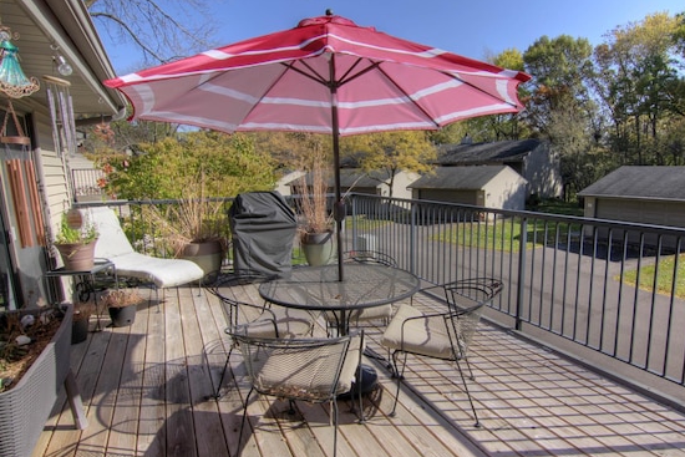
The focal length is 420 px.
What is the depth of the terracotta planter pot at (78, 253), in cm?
332.1
